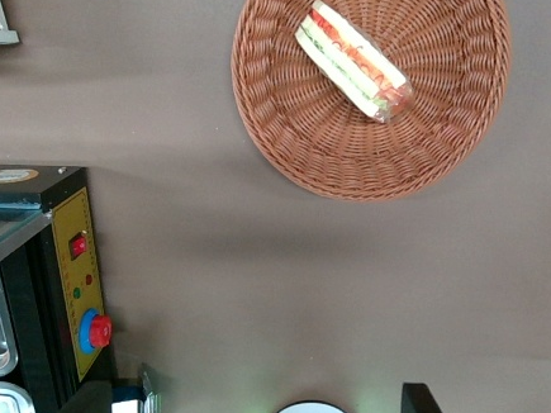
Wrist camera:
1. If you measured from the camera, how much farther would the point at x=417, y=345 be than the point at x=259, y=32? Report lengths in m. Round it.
0.16 metres.
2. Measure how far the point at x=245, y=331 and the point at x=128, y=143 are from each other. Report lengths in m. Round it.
0.31 metres.
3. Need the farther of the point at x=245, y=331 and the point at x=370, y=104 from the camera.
The point at x=245, y=331.
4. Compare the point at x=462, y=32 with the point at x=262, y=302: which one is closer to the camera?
The point at x=462, y=32.
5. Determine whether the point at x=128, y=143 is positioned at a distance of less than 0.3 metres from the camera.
Nope.
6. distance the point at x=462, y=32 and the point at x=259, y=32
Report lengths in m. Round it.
0.22 metres.
